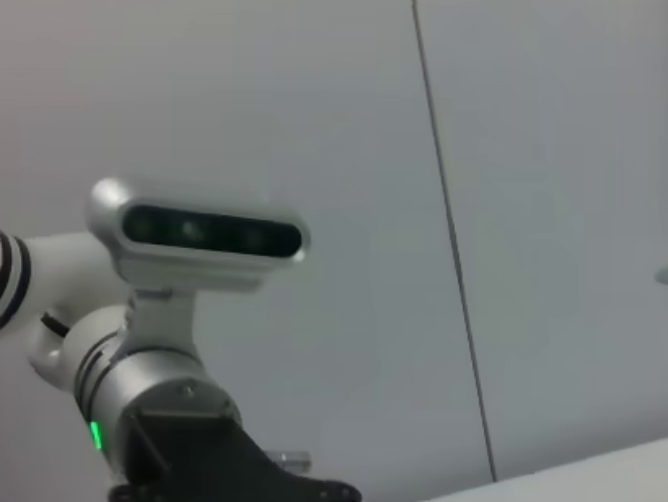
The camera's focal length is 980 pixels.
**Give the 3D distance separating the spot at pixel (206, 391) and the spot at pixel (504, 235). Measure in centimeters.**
approx. 39.8 cm

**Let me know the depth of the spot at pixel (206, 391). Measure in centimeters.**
approx. 47.5 cm

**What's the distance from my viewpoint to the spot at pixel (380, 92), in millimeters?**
approx. 782 mm

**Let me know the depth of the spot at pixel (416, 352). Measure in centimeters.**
approx. 80.6 cm

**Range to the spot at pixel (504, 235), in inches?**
approx. 31.8 in

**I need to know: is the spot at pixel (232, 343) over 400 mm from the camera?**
yes

